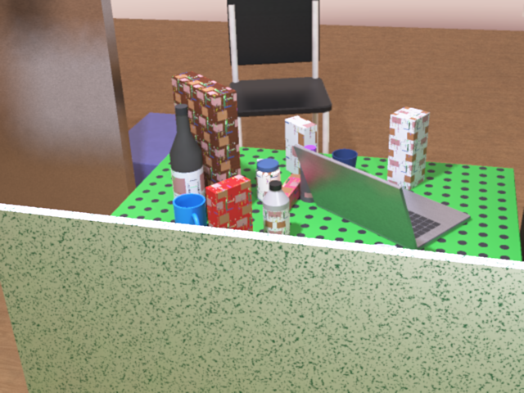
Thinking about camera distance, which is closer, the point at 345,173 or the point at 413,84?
the point at 345,173

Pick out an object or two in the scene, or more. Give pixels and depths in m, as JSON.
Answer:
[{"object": "box", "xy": [408, 147], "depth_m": 1.779}, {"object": "laptop", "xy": [377, 202], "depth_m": 1.532}]

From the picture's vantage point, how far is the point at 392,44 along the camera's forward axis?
542.8 centimetres

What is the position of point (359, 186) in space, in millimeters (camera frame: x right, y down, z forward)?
(217, -23, 1539)

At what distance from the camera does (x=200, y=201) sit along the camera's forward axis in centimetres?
162.8

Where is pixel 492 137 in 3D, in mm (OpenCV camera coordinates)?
(1245, -321, 3755)

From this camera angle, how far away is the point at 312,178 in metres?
1.682

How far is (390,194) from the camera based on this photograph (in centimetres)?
146.5

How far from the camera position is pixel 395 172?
6.020ft

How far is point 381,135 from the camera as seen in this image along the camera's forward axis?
383.1cm

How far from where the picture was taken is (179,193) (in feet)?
5.418

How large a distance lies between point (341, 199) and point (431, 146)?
2171 mm

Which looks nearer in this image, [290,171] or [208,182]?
[208,182]

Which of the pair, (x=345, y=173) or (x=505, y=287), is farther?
(x=345, y=173)

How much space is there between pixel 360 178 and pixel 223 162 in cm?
34.0

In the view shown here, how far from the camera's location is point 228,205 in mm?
1490

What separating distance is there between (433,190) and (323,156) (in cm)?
40.2

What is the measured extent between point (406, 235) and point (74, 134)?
4.317 feet
